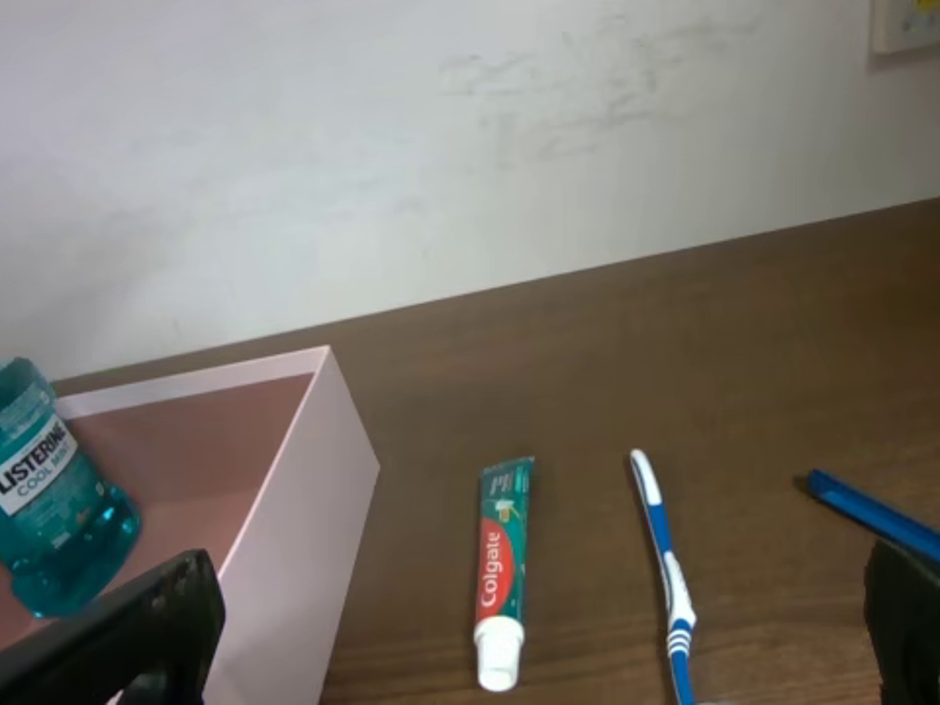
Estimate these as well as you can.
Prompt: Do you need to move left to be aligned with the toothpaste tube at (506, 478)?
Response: yes

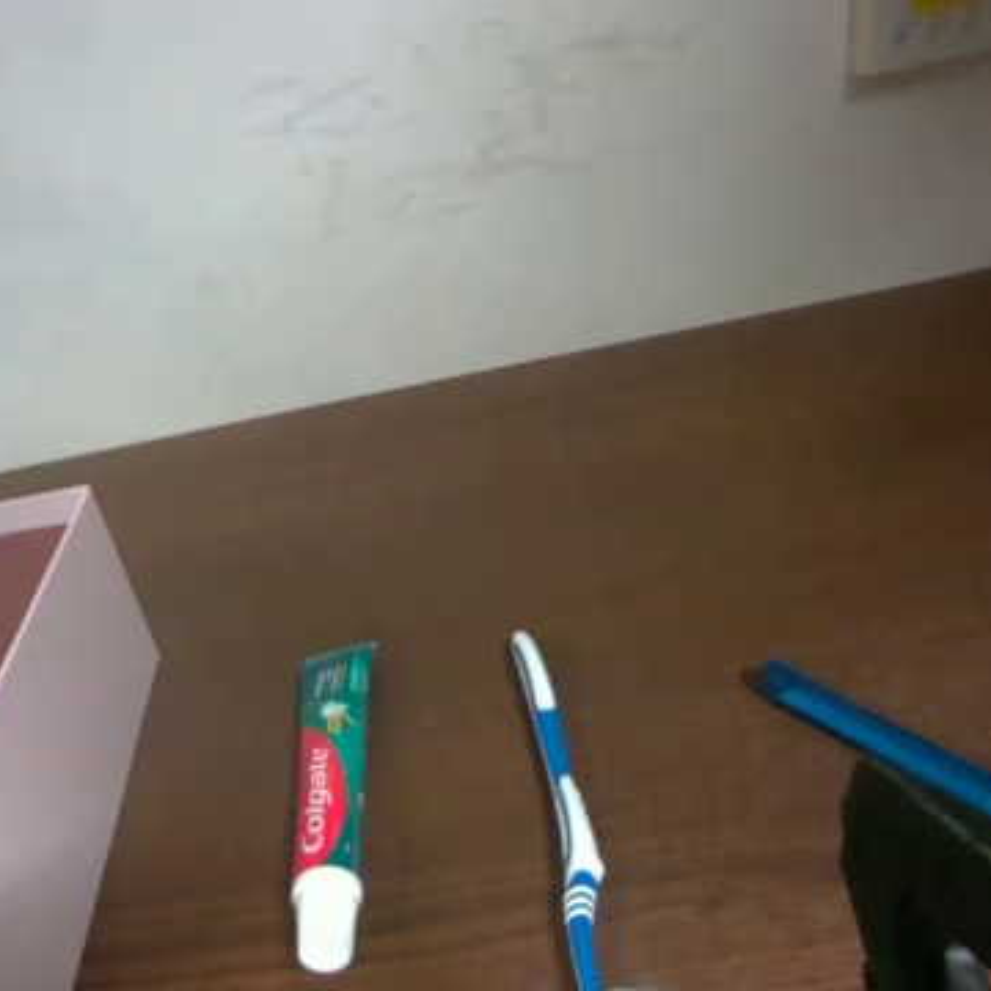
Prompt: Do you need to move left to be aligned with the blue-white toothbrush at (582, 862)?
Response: no

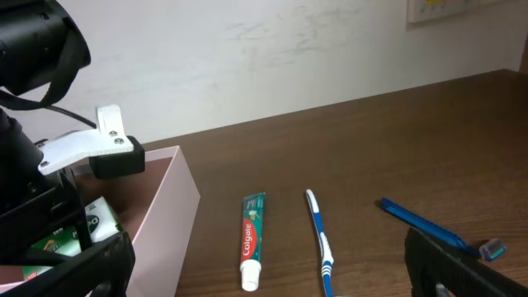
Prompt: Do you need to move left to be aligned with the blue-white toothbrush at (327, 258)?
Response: no

